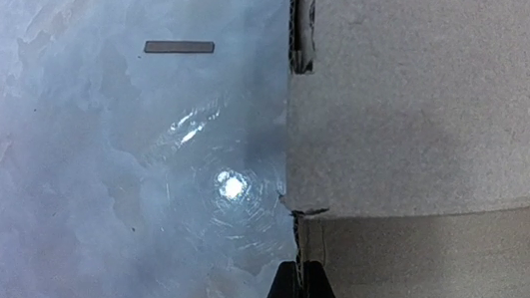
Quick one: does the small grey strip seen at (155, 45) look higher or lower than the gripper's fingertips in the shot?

Higher

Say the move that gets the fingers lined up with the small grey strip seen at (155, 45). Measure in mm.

58 mm left, 47 mm up

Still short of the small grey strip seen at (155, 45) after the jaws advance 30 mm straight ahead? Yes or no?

Yes

